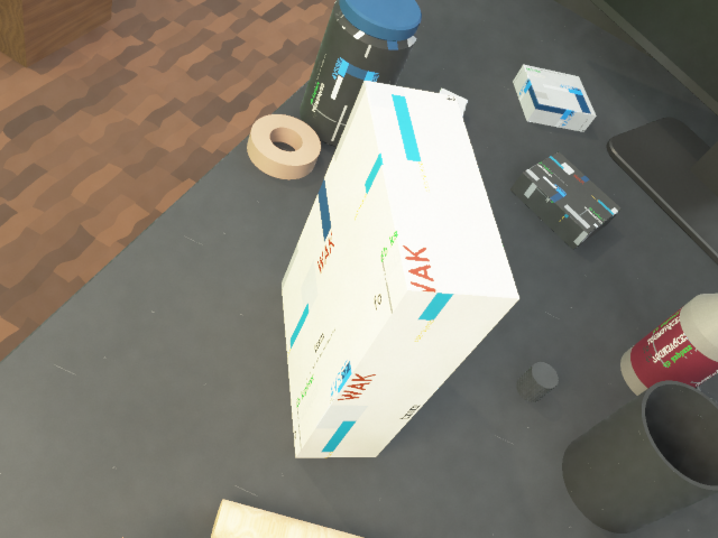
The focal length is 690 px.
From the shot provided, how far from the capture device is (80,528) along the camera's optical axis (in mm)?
418

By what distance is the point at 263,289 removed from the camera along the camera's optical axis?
0.564 meters

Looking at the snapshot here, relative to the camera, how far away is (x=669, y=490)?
0.472 meters

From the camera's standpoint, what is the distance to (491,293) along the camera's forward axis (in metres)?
0.340

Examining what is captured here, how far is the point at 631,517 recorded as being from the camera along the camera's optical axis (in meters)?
0.511

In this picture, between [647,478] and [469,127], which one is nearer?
[647,478]

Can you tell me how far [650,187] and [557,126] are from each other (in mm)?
131

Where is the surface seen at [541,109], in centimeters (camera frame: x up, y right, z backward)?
(18.9, 21.5, -81.5)

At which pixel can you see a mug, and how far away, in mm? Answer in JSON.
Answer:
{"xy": [635, 471], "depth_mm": 483}

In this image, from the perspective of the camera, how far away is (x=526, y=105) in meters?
0.832

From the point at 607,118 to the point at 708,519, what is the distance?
0.514 meters

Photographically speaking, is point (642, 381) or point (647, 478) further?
point (642, 381)

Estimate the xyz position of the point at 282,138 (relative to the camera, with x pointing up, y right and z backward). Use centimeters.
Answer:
(12.8, -7.5, -67.0)

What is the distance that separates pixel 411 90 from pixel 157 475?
297mm

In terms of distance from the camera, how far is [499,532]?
506 millimetres

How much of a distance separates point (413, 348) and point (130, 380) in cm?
22.3

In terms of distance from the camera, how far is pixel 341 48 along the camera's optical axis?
60.8 centimetres

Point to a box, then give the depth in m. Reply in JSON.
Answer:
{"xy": [553, 99], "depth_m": 0.824}

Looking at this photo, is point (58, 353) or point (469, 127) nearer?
point (58, 353)

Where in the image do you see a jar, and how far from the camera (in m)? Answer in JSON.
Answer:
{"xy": [356, 58], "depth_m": 0.607}
